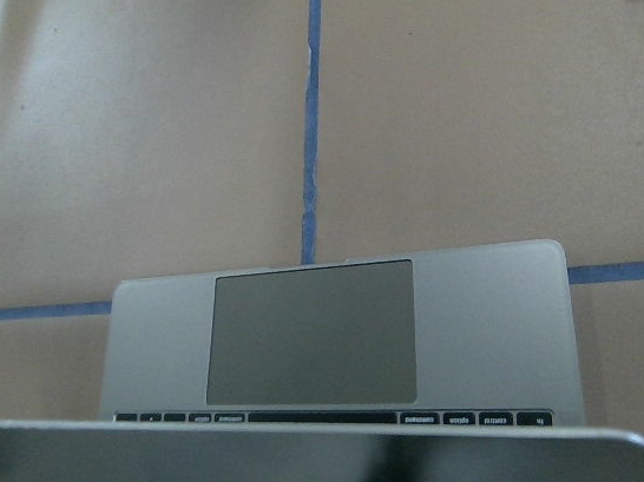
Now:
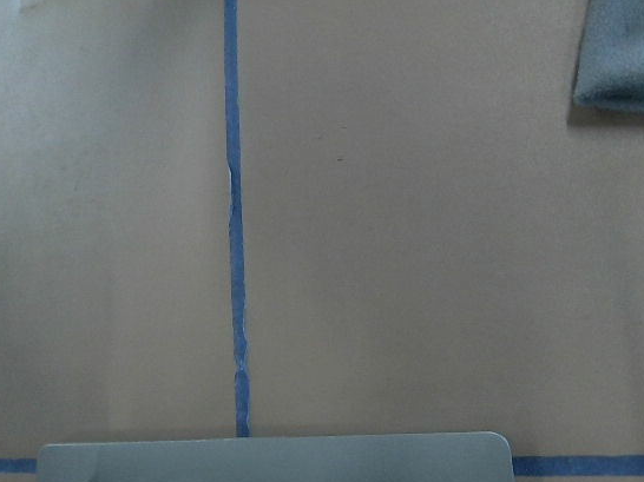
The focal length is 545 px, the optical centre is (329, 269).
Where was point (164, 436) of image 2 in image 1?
[232, 272]
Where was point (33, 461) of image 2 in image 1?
[106, 302]
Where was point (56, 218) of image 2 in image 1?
[146, 99]
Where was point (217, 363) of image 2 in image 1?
[287, 207]
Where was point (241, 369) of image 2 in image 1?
[309, 210]
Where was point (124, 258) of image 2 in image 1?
[206, 127]
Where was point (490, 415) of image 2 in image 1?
[544, 233]
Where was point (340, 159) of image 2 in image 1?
[410, 33]
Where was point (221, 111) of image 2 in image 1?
[304, 4]
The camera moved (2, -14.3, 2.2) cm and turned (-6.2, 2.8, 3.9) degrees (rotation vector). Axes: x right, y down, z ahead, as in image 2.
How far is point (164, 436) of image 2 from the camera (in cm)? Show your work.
In image 1: (232, 272)
Lens distortion: small
With the camera's turn undone = (232, 272) rotated by (6.2, -2.8, -3.9) degrees = (202, 220)
Shift in y = 220 - 436 = -216 px
Pixels from centre = 220 - 269 = -49 px
Depth = (focal length · move down - pixels from centre · move ahead) / shift = (545 · (-14.3) - (-49) · 2.2) / (-216) = (-7793.5 - (-107.8)) / (-216) = -7685.7 / (-216) = 35.6 cm
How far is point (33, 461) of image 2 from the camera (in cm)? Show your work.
In image 1: (106, 302)
Lens distortion: small
With the camera's turn undone = (106, 302) rotated by (6.2, -2.8, -3.9) degrees = (76, 259)
Shift in y = 259 - 461 = -202 px
Pixels from centre = 259 - 269 = -10 px
Depth = (focal length · move down - pixels from centre · move ahead) / shift = (545 · (-14.3) - (-10) · 2.2) / (-202) = (-7793.5 - (-22)) / (-202) = -7771.5 / (-202) = 38.5 cm
